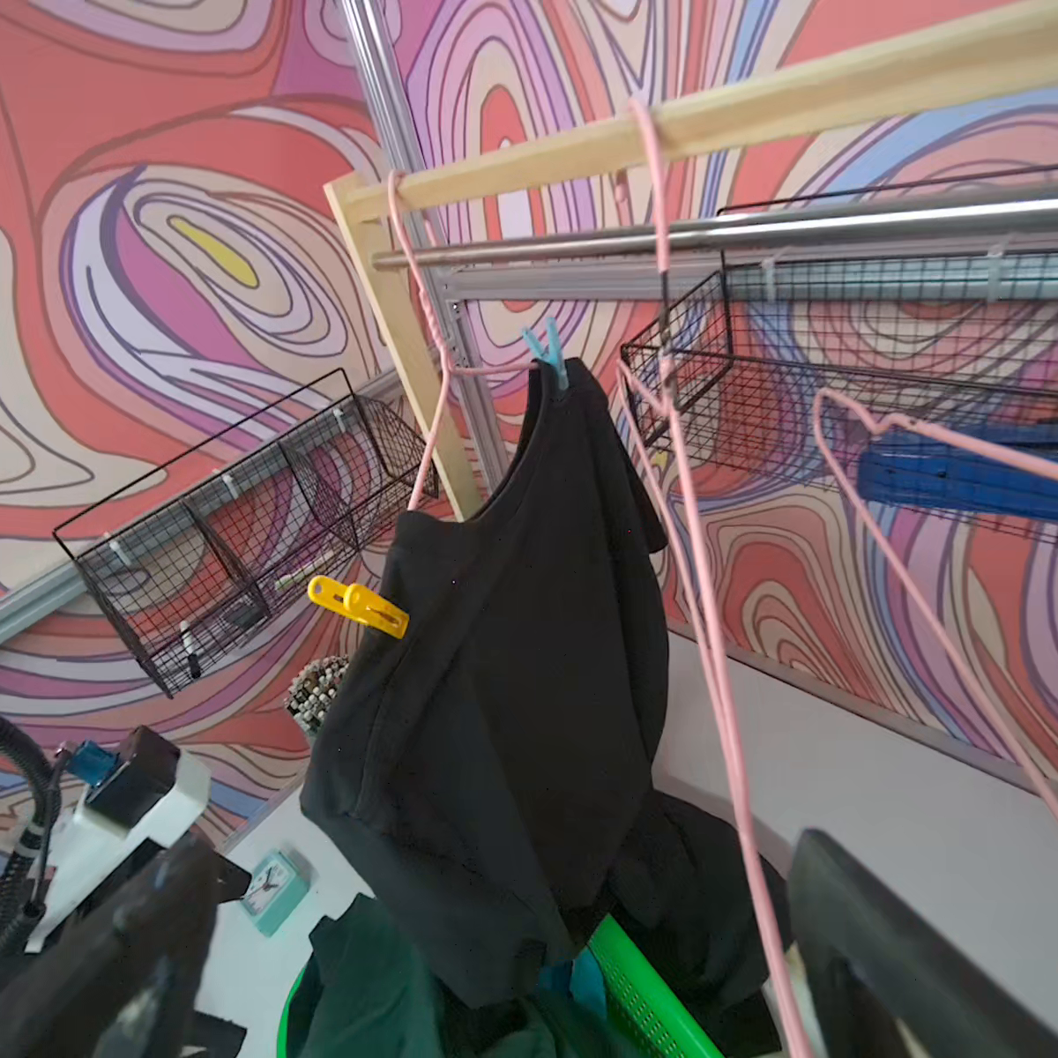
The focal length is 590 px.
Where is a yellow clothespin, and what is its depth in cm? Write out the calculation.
Location: (351, 600)
Edge pixels: (309, 582), (408, 624)
Apparent size = √((408 − 309)² + (624 − 582)²) = 108 px
Actual size ≈ 5.1 cm
Depth = focal length × actual size ÷ apparent size = 590 × 5.1 ÷ 108 = 27.9 cm
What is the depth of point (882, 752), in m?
0.62
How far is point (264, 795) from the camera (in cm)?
84.7
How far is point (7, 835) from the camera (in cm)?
64.6
